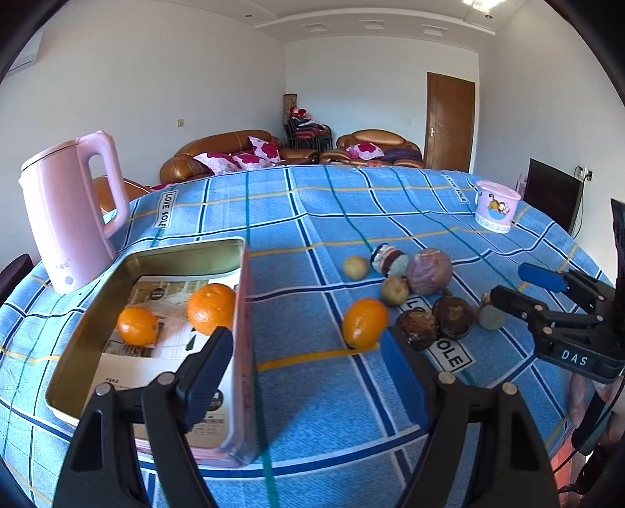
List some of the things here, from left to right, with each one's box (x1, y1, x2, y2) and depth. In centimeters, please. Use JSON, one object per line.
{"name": "orange fruit", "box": [117, 307, 159, 346], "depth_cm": 15.8}
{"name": "brown leather sofa", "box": [159, 130, 319, 183], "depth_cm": 197.9}
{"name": "orange fruit", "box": [188, 283, 236, 336], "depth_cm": 16.9}
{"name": "pink floral pillow", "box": [194, 152, 243, 175], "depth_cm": 199.0}
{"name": "pink floral pillow", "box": [232, 152, 275, 171], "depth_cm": 232.8}
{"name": "pink floral pillow", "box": [249, 136, 281, 163], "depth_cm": 280.8}
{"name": "brown leather sofa", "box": [320, 129, 425, 168], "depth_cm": 323.1}
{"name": "orange fruit", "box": [342, 298, 389, 348], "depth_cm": 16.8}
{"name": "small round potato", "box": [343, 256, 370, 281], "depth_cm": 24.1}
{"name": "pink floral pillow", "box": [346, 142, 384, 160], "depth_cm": 304.5}
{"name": "small round potato", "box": [381, 276, 409, 306], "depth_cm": 20.5}
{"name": "dark brown dried fruit", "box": [396, 307, 439, 351], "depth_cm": 16.6}
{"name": "purple onion", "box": [406, 248, 453, 295], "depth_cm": 19.8}
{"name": "brown wooden door", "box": [425, 72, 475, 172], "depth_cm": 319.8}
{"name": "dark brown dried fruit", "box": [432, 296, 475, 340], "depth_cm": 17.0}
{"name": "pink plastic cup", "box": [475, 181, 521, 234], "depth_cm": 33.3}

